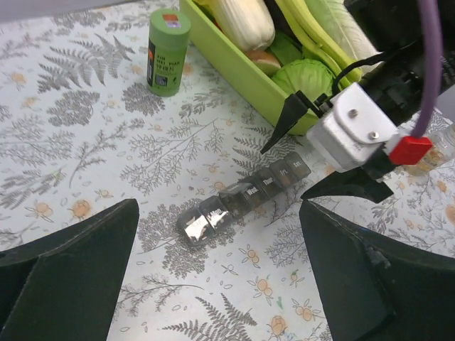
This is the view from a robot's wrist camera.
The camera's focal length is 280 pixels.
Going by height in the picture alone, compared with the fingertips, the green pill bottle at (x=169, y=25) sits higher.
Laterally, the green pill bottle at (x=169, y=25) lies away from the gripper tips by 6.3 centimeters left.
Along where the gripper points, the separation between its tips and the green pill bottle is 26.6 centimeters.
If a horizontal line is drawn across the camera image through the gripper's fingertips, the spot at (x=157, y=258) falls below it.
